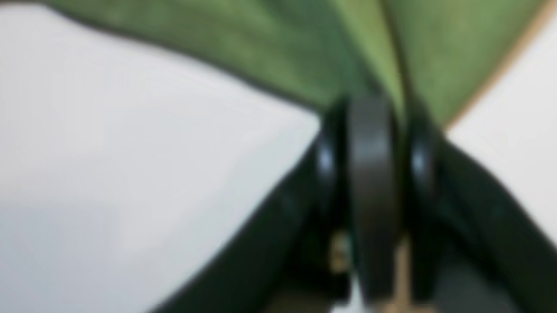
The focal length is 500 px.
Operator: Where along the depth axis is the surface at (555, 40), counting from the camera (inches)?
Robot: 4.3
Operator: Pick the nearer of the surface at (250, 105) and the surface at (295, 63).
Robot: surface at (295, 63)
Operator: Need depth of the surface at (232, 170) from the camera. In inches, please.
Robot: 5.0
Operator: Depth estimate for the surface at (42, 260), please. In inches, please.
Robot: 5.4
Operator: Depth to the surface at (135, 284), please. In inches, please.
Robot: 5.3
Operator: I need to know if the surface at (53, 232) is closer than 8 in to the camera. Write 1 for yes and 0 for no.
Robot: 1
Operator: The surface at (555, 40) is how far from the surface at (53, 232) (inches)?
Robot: 5.2
